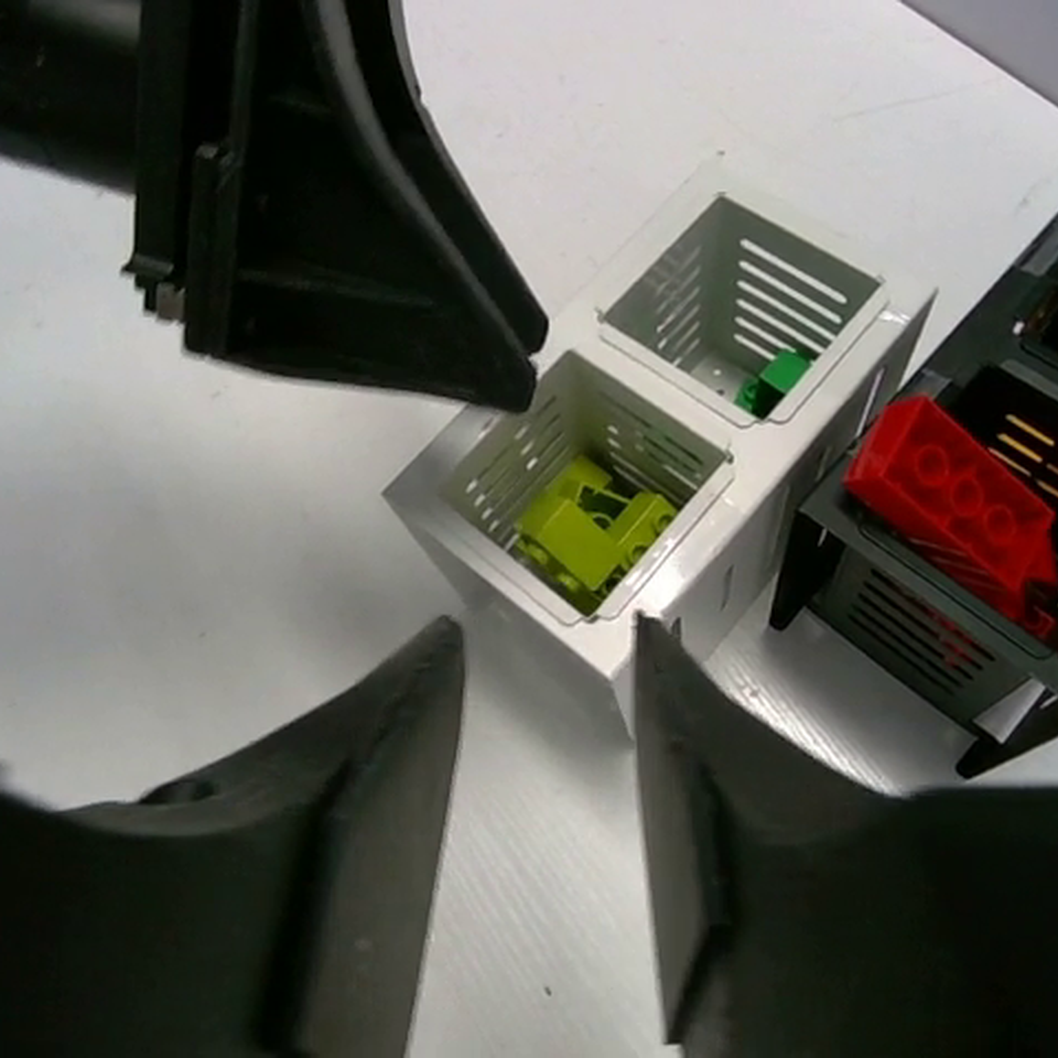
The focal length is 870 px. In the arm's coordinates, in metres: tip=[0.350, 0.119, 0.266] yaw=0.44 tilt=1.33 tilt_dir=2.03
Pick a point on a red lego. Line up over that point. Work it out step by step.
Red lego: at (924, 474)
Where the gripper would land: (627, 827)
Gap right in the image ≈ 0.102 m
Gap up in the image ≈ 0.086 m
Image right, in the arm's axes = (cos(yaw), sin(yaw)) = (cos(0.44), sin(0.44)) = (0.905, 0.426)
Image up, in the arm's axes = (-sin(yaw), cos(yaw)) = (-0.426, 0.905)
Move = gap right × image right + gap up × image up = 0.102 × (0.905, 0.426) + 0.086 × (-0.426, 0.905) = (0.056, 0.121) m
Target = tip + move = (0.350, 0.119) + (0.056, 0.121) = (0.406, 0.240) m
Length of the move = √(0.056² + 0.121²) = 0.133 m
Lined up before moving (within 0.02 m)? 0.133 ≥ 0.02, so no
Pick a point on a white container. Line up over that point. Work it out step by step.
White container: at (728, 276)
Where the gripper would land: (627, 827)
Gap right in the image ≈ 0.053 m
Gap up in the image ≈ 0.217 m
Image right, in the arm's axes = (cos(yaw), sin(yaw)) = (cos(0.44), sin(0.44)) = (0.905, 0.426)
Image up, in the arm's axes = (-sin(yaw), cos(yaw)) = (-0.426, 0.905)
Move = gap right × image right + gap up × image up = 0.053 × (0.905, 0.426) + 0.217 × (-0.426, 0.905) = (-0.044, 0.219) m
Target = tip + move = (0.350, 0.119) + (-0.044, 0.219) = (0.306, 0.338) m
Length of the move = √((-0.044)² + 0.219²) = 0.223 m
Lined up before moving (within 0.02 m)? 0.223 ≥ 0.02, so no
